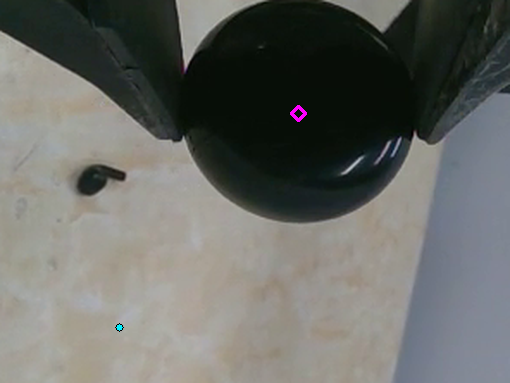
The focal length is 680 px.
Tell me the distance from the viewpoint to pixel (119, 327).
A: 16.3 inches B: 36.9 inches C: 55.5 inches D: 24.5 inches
A

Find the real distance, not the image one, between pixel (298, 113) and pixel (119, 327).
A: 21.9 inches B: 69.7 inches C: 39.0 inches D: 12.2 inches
D

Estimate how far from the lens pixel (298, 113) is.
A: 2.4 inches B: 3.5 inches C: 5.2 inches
C

